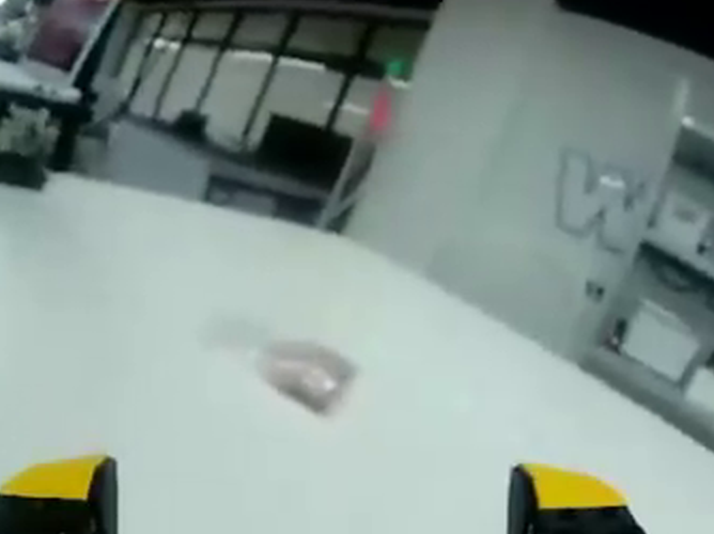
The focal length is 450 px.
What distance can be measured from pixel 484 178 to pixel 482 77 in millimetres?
654

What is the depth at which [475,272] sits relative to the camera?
2.689 meters

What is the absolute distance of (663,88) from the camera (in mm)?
2224

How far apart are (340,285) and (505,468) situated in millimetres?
414

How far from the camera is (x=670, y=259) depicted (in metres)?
2.169

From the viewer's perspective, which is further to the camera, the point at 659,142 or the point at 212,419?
the point at 659,142

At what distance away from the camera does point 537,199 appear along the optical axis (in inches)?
102.58

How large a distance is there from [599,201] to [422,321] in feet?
7.398

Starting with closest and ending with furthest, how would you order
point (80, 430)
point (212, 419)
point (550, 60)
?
point (80, 430) < point (212, 419) < point (550, 60)

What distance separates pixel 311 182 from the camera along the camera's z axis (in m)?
2.812

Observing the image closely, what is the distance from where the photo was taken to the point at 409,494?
0.861 feet

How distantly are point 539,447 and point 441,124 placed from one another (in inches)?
101.23

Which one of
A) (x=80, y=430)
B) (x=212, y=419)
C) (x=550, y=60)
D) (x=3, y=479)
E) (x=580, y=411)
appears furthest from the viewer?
(x=550, y=60)

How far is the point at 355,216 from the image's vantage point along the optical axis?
2941 millimetres

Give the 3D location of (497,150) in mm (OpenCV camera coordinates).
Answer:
(860, -695, 2602)

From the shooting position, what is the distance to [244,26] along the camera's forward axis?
14.396ft

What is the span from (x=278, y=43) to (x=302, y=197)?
2.418 meters

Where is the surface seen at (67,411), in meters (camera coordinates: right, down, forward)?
(-0.146, 0.076, 0.190)

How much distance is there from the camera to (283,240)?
2.742ft

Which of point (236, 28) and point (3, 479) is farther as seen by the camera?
point (236, 28)

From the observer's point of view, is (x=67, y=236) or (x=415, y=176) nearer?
(x=67, y=236)

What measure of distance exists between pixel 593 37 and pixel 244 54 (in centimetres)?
348.1

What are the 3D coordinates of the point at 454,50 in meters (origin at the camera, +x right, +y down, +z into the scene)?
(0.672, -1.410, 2.699)
